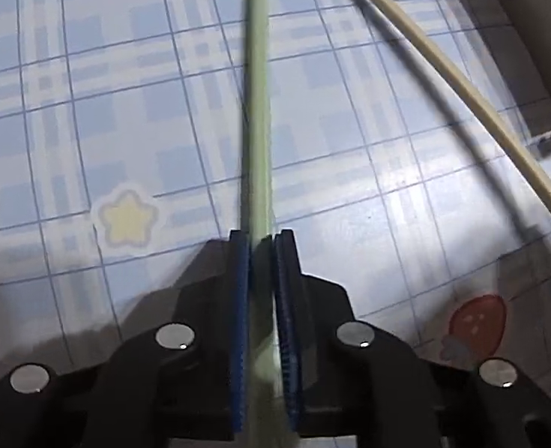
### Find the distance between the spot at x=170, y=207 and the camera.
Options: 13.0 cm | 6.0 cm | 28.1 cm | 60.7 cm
13.0 cm

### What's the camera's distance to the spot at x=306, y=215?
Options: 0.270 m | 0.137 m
0.137 m

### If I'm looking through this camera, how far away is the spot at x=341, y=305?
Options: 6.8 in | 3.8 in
3.8 in

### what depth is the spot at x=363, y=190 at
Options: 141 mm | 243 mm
141 mm

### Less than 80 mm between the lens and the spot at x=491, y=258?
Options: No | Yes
No

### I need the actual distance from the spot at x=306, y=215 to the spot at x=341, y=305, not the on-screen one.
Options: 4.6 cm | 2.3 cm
4.6 cm

